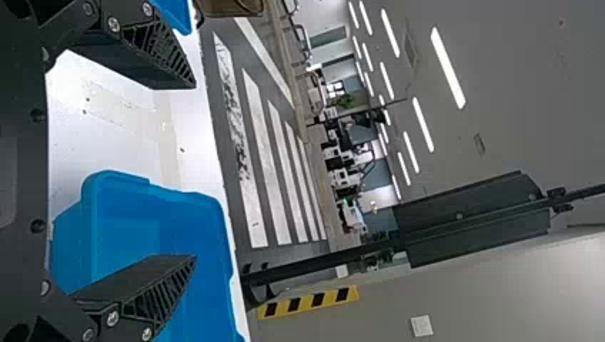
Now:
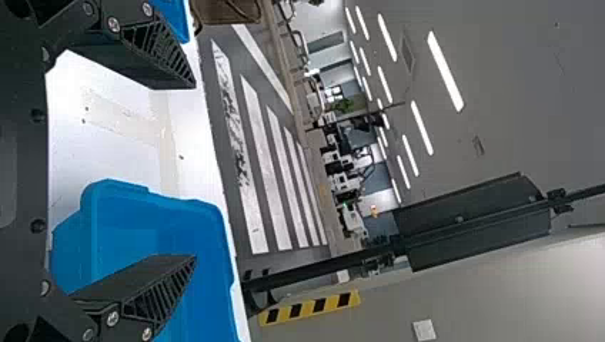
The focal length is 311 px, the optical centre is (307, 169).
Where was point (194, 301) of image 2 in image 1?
[194, 294]
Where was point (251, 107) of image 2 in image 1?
[252, 101]
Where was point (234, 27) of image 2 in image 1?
[236, 20]
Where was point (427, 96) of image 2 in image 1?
[429, 92]
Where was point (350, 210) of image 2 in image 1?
[350, 205]
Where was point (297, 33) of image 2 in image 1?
[300, 27]
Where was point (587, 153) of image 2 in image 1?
[588, 152]
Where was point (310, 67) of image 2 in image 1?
[312, 62]
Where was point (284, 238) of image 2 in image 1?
[284, 233]
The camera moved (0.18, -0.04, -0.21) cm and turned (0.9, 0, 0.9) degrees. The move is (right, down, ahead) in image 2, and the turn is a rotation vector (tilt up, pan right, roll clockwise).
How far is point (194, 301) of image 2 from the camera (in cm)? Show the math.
In image 1: (194, 294)
Lens distortion: small
With the camera's turn undone = (194, 294) rotated by (-0.9, 0, -0.9) degrees = (195, 301)
Disparity in x = 195 - 194 = 1 px, too small to triangulate
Depth by eye ≈ 44.2 cm
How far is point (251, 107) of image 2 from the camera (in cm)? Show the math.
In image 1: (252, 101)
Lens distortion: small
With the camera's turn undone = (252, 101) rotated by (-0.9, 0, -0.9) degrees = (251, 107)
Disparity in x = 251 - 251 = 0 px, too small to triangulate
Depth by eye ≈ 398.1 cm
